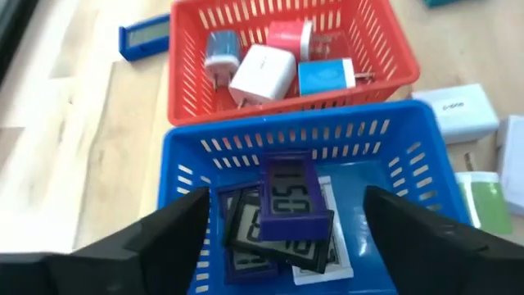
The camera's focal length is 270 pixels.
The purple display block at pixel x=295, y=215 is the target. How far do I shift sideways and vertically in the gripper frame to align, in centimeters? right by 0.6 / down by 2.2
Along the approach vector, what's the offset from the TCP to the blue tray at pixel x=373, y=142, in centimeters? 7.0
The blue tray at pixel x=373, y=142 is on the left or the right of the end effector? right
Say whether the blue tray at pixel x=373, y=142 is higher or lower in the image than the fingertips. higher
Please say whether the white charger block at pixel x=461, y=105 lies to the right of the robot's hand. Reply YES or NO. YES
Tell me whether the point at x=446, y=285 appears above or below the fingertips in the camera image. below
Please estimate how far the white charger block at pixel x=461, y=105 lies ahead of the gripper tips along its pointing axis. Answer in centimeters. 7.8
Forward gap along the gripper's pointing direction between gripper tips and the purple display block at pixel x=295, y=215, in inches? 0.7
